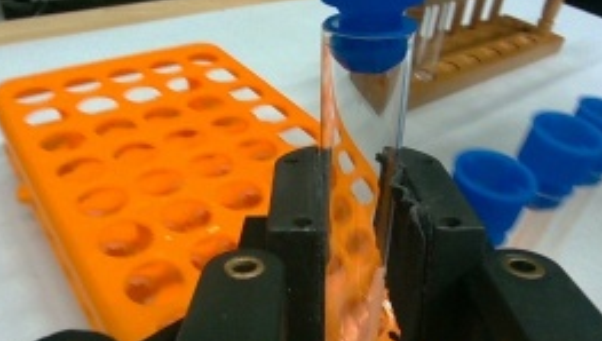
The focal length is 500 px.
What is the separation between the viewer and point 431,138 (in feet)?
1.080

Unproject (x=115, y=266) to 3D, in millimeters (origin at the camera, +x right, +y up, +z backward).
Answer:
(-59, -31, -159)

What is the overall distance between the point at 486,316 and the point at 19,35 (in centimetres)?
47.9

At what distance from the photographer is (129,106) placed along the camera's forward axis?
0.237m

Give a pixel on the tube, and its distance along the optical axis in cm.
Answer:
(360, 129), 7.2 cm

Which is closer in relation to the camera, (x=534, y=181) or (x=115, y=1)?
(x=534, y=181)

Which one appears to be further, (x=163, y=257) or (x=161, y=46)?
(x=161, y=46)

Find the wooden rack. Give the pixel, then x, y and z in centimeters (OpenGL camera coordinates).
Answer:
(495, 17), at (18.8, 14.8, -47.8)

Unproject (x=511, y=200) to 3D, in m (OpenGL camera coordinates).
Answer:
(0.037, -0.005, -0.087)

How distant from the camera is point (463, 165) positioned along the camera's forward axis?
0.283 feet

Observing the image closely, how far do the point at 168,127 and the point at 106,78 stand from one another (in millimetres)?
56

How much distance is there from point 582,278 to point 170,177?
203mm

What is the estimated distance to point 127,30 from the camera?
16.46 inches

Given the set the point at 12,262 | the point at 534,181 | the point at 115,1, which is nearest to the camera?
the point at 534,181

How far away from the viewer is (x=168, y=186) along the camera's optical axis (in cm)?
19.6

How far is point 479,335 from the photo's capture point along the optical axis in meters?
0.073

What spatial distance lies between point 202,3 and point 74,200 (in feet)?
1.341

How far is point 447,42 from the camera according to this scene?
42.7cm

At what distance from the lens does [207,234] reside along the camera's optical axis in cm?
17.4
